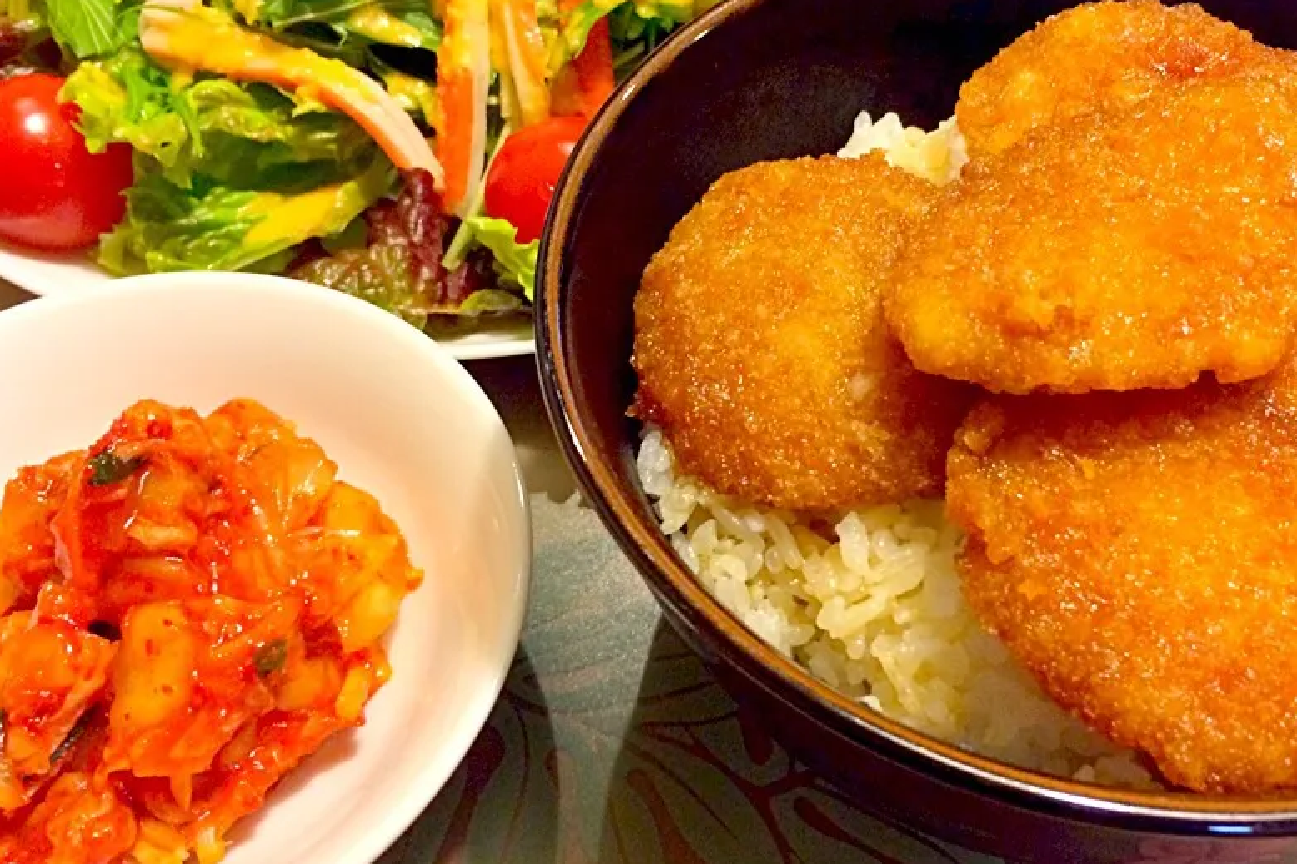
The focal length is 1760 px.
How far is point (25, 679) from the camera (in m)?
0.222
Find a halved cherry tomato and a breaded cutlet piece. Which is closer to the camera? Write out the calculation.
Halved cherry tomato: pixel (530, 174), depth ≈ 30.8 cm
Breaded cutlet piece: pixel (1189, 582), depth ≈ 18.7 cm
Compare the depths: 18.7 < 30.8
Answer: breaded cutlet piece
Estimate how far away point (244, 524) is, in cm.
23.9
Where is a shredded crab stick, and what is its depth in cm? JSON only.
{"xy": [464, 45], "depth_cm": 32.2}
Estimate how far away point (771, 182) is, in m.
0.223
